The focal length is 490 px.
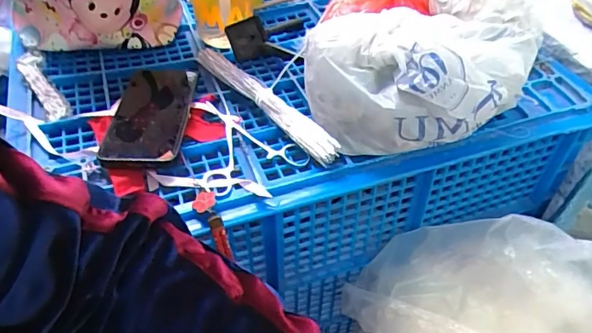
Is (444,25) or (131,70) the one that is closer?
(444,25)

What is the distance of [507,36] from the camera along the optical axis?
50.7cm

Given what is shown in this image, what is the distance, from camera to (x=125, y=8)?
593mm

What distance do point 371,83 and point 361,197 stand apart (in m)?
0.118

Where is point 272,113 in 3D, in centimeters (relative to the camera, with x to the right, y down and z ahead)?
(-2.6, -5.8, 53.3)

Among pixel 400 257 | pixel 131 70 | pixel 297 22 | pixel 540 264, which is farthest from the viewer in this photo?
pixel 297 22

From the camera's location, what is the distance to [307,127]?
0.508m

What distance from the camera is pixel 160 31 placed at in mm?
657

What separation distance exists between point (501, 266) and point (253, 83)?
331 millimetres

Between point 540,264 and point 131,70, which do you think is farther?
point 131,70

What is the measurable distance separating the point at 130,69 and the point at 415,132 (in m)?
0.383

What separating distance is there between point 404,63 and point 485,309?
0.276 metres

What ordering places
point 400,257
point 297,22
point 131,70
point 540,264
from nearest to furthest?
point 540,264 → point 400,257 → point 131,70 → point 297,22

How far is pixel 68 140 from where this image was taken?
52.2cm

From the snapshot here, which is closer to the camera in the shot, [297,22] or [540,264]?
[540,264]

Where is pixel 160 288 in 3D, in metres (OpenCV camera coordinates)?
(-0.090, 0.081, 0.323)

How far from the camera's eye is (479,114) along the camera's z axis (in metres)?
0.470

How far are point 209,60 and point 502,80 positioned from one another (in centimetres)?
34.3

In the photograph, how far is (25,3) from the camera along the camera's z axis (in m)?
0.598

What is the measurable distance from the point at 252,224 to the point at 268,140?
0.331 ft

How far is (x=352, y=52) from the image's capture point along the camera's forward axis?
0.479 metres

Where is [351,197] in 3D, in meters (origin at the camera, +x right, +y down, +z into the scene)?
(0.058, 0.032, 0.507)

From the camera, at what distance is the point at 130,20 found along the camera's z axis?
2.002 feet
